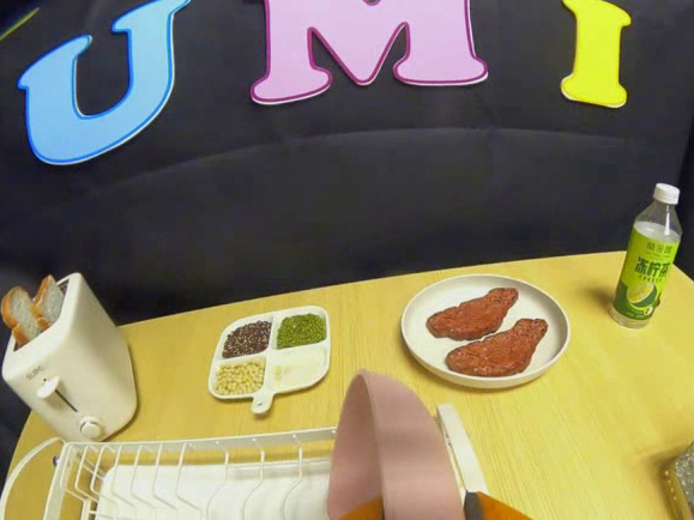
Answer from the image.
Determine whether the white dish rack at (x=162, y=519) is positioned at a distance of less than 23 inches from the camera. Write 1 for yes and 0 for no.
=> 1
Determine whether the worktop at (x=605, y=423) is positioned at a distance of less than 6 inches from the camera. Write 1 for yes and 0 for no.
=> 0
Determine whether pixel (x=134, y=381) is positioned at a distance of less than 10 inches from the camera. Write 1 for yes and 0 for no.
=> 0
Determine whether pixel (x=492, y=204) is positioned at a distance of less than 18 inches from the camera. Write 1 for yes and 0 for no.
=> 0
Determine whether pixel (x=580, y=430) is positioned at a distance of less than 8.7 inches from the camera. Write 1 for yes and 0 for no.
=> 0
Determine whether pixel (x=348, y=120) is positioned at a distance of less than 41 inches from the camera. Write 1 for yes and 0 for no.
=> 1
